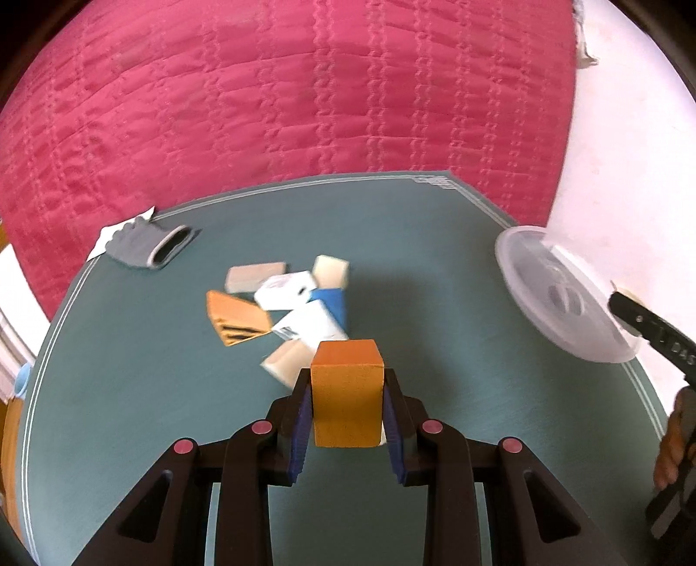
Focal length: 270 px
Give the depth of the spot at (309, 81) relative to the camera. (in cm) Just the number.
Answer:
35.4
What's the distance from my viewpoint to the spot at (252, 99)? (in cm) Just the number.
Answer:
35.0
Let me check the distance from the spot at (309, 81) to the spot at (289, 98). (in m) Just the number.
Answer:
0.049
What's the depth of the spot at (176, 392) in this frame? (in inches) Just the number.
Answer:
7.0
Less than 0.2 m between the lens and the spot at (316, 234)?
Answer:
no
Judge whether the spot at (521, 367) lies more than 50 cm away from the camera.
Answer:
no
